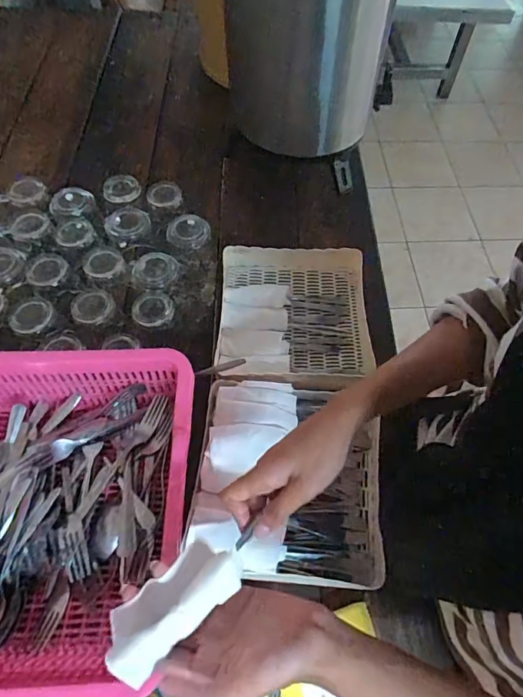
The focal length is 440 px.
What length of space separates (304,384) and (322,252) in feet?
0.708

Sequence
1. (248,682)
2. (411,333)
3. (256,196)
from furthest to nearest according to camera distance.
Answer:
1. (411,333)
2. (256,196)
3. (248,682)

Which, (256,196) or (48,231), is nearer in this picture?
(48,231)

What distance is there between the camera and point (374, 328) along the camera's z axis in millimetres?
659

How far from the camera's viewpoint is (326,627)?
0.322 metres

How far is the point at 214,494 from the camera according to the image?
1.640 ft

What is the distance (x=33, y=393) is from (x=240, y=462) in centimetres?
26.7

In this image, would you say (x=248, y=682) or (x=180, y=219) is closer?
(x=248, y=682)

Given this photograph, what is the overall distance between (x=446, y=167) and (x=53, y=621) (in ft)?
6.359

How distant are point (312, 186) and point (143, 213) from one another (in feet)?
0.968

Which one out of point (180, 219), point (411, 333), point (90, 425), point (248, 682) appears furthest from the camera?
point (411, 333)

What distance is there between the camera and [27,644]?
0.479 meters

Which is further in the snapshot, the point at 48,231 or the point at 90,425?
the point at 48,231

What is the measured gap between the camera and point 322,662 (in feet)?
1.012

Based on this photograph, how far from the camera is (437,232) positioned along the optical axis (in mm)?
1639

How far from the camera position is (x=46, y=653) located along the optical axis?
1.561 ft

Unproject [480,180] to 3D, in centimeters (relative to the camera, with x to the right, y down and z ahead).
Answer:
(92.9, -71.2, 176.0)

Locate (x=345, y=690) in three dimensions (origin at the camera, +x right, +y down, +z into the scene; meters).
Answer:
(0.057, 0.222, 0.306)

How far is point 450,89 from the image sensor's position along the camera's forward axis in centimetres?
194.7

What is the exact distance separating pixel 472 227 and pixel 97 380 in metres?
1.598

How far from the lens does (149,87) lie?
1.016m

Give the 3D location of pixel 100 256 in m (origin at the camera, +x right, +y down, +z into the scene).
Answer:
(-0.213, -0.126, 0.605)

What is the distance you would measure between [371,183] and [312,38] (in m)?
1.194
